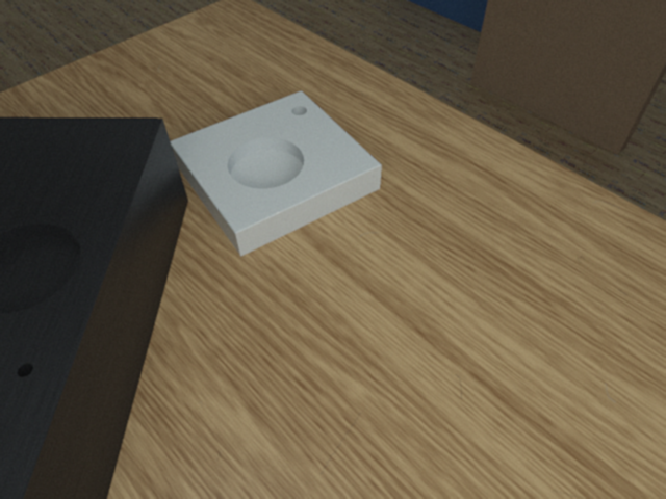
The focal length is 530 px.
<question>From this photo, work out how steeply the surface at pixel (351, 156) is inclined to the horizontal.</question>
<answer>0°</answer>
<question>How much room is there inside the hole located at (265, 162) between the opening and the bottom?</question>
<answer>1.0 cm</answer>
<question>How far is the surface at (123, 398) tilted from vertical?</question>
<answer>0°</answer>
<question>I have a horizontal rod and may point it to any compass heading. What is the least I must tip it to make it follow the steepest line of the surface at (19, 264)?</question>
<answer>0°</answer>
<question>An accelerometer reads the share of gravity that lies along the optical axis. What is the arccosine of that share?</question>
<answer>39°</answer>
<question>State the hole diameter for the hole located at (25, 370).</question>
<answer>0.5 cm</answer>
